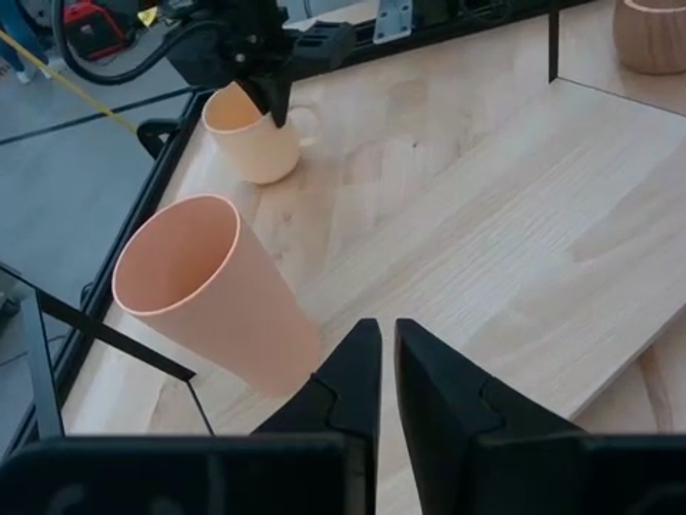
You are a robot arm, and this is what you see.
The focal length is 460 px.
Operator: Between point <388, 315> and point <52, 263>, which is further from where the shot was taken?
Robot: point <52, 263>
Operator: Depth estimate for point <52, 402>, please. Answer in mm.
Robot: 195
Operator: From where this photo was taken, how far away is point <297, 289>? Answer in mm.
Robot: 423
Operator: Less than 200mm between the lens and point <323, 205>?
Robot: No
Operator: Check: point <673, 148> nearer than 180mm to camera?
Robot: No
